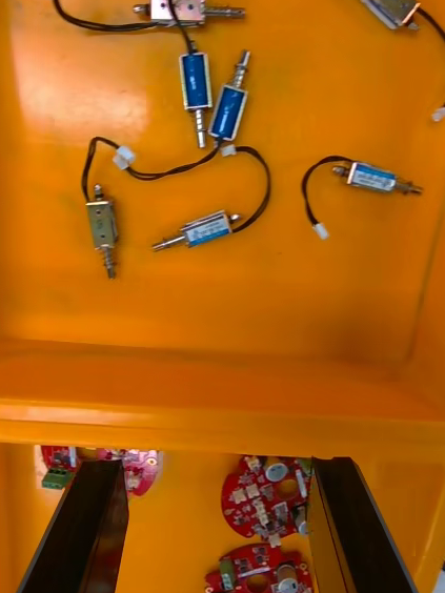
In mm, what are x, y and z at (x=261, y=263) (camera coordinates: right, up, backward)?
(26, 23, -281)

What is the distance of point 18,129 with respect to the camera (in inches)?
9.68

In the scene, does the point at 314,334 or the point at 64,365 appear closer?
the point at 64,365

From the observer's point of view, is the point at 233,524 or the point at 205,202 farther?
the point at 233,524

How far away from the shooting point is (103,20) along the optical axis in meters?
0.229

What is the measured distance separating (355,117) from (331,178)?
3.9cm

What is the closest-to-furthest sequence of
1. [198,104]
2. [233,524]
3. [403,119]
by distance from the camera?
[198,104] < [403,119] < [233,524]

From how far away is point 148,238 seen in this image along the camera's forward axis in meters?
0.271

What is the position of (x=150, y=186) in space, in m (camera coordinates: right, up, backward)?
(-0.046, 0.070, -0.260)

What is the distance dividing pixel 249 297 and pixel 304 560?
0.812 feet

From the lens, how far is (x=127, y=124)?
0.248 meters

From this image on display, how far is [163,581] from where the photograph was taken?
0.371 meters

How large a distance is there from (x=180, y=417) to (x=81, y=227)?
0.136 meters

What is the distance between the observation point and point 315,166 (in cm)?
26.0

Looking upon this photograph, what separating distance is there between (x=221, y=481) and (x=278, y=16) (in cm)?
33.0

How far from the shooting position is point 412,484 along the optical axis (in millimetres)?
301

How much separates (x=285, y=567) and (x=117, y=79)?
1.301 feet

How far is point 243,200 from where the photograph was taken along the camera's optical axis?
0.266 meters

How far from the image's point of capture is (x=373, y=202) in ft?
0.889

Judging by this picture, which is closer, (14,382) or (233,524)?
(14,382)

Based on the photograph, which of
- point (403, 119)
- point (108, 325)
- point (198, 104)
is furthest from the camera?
point (108, 325)

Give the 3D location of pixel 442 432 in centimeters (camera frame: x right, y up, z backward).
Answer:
(13.3, -8.2, -25.2)

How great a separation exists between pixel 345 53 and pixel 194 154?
109 mm
